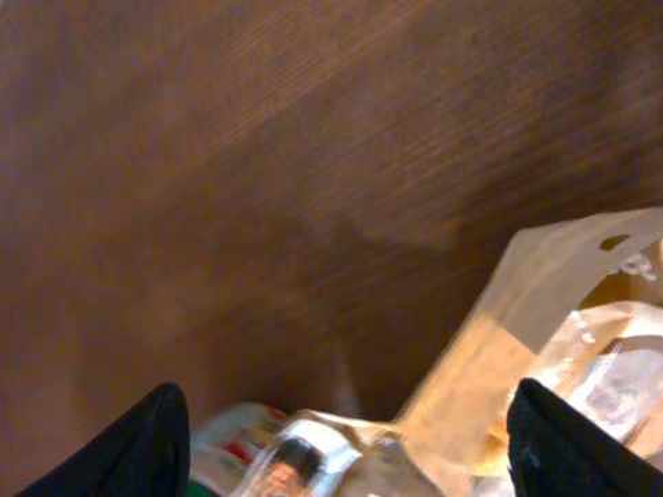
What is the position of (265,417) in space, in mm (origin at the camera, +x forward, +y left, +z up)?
(212, 30, -79)

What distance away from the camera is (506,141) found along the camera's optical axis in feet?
0.526

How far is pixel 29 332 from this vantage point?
0.301m

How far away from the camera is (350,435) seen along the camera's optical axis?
0.153 m

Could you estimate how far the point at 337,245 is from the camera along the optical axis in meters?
0.197

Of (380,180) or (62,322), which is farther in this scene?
(62,322)

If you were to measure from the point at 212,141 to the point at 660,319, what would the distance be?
0.194m

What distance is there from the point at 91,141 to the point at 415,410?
22.2 centimetres

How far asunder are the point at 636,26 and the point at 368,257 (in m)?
0.126

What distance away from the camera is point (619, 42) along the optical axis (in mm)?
140

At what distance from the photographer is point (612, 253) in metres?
0.108

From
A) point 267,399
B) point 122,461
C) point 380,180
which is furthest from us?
point 267,399

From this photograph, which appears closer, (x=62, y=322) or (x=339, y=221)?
(x=339, y=221)

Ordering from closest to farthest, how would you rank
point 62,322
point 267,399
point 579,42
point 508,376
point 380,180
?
point 508,376
point 579,42
point 380,180
point 267,399
point 62,322

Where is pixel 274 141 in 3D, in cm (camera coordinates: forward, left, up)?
(20.4, 2.5, 4.8)

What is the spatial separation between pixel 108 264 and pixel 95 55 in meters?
0.110

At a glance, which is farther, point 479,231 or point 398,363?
point 398,363

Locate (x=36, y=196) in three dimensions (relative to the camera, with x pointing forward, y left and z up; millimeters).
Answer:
(279, 172, 30)

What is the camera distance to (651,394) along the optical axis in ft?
0.427

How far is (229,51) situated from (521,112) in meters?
0.131

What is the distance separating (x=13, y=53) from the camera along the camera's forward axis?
0.270 m

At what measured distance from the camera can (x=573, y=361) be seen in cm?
11.8

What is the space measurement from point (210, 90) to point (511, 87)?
0.443 feet
